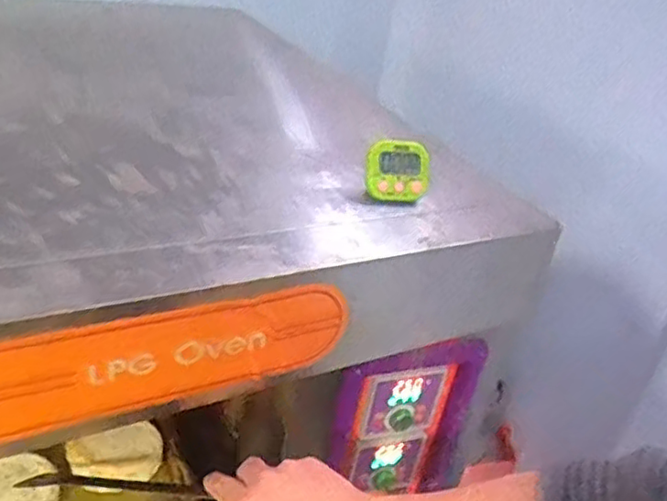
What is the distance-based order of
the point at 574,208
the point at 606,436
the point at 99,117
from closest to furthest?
the point at 99,117 < the point at 574,208 < the point at 606,436

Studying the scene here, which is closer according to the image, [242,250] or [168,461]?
[242,250]

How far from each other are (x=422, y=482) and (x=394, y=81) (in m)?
0.93

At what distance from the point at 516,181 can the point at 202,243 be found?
81.0cm

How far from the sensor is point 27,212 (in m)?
0.54

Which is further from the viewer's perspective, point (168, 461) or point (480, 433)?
point (480, 433)

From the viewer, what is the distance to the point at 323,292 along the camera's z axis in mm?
560

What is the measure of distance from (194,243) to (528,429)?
107.4 cm

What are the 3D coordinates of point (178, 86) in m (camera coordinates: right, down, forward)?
(-0.192, -0.202, 0.827)

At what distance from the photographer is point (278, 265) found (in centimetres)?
54.0

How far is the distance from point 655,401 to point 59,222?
1074 mm

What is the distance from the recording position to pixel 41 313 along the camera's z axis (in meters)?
0.45

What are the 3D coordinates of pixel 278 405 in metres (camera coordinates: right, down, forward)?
(-0.060, 0.169, 0.732)

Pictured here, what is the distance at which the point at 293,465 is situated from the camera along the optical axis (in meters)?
0.55

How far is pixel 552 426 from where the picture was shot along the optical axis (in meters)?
1.39

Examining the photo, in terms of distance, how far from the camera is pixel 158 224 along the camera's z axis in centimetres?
56.7

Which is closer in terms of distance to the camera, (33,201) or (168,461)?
(33,201)

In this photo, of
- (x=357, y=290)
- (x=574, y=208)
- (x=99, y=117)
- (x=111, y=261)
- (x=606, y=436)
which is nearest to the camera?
(x=111, y=261)

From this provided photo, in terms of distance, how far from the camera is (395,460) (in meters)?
0.81

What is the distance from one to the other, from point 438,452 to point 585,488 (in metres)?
0.41

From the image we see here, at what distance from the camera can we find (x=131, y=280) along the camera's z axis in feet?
1.63

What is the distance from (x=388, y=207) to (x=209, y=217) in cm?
17.8

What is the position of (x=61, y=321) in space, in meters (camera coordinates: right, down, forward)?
(-0.185, 0.048, 0.458)
